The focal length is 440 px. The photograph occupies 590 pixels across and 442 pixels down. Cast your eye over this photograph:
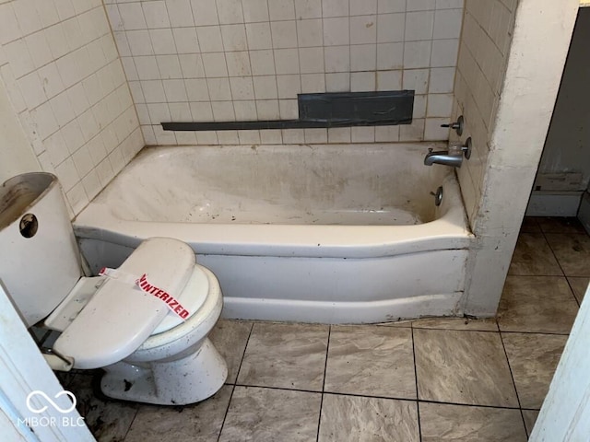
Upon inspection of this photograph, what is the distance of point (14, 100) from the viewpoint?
55.4 inches

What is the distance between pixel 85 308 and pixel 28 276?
18 centimetres

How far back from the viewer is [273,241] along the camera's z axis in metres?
1.48

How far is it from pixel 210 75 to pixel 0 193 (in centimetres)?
103

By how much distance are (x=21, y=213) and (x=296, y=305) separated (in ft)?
3.09

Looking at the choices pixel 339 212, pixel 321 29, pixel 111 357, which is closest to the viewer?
pixel 111 357

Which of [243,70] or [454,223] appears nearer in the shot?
[454,223]

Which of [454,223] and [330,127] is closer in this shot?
[454,223]

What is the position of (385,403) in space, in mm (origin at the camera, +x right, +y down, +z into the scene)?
(290, 585, 1396)

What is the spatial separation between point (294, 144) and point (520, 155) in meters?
1.08

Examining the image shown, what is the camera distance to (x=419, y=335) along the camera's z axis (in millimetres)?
1600

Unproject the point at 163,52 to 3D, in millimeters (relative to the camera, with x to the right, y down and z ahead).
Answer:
(-590, -759, 1959)

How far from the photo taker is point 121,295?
48.7 inches

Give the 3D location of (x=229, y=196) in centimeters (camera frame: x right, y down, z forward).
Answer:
(-34, -12, 223)

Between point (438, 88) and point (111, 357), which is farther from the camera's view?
point (438, 88)

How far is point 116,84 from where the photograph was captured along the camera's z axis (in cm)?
198

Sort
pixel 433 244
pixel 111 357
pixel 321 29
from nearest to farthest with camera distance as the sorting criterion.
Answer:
1. pixel 111 357
2. pixel 433 244
3. pixel 321 29

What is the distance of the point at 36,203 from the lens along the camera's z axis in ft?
3.96

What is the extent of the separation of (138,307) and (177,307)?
102 millimetres

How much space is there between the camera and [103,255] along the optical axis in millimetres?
1677

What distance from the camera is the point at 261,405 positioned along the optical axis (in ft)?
4.68

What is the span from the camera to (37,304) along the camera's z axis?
127 centimetres

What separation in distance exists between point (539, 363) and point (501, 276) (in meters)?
0.31
